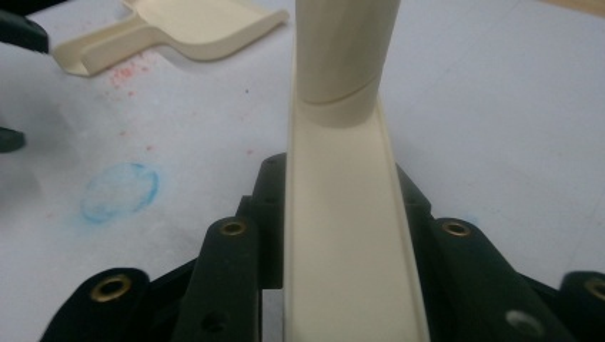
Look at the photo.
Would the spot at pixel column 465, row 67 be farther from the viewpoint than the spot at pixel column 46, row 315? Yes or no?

yes

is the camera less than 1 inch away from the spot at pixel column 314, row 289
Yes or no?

no

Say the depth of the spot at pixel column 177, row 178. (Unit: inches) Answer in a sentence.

Seen from the camera, the spot at pixel column 177, row 178 lies at a depth of 7.8 inches.

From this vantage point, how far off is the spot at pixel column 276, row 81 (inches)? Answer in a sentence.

The spot at pixel column 276, row 81 sits 9.9 inches from the camera.

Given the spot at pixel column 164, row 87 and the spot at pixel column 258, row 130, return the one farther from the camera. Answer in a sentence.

Comparing the spot at pixel column 258, row 130 and the spot at pixel column 164, row 87, the more distant object is the spot at pixel column 164, row 87.

